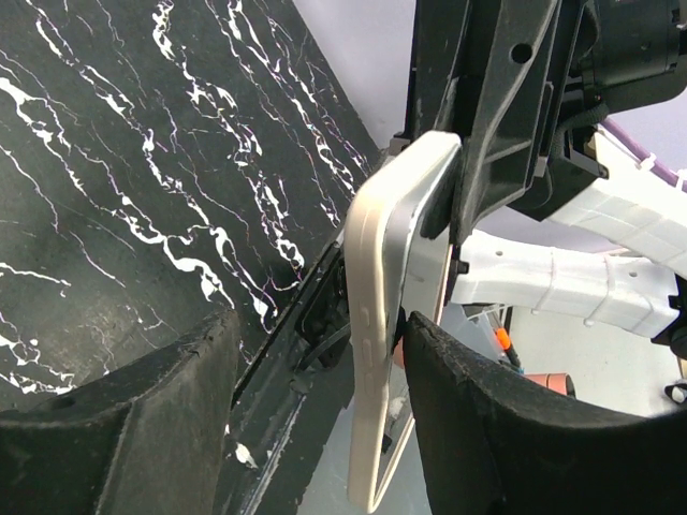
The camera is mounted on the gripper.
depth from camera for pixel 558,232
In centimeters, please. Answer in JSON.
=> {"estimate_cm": 69.7}
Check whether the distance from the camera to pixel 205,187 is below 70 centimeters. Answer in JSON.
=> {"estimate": true}
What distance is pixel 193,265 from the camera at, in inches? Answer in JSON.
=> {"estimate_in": 15.4}
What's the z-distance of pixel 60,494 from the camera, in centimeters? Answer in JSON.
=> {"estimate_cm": 5.4}
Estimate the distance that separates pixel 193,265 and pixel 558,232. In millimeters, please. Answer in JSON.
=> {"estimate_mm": 543}
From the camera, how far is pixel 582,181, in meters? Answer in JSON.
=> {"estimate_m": 0.322}
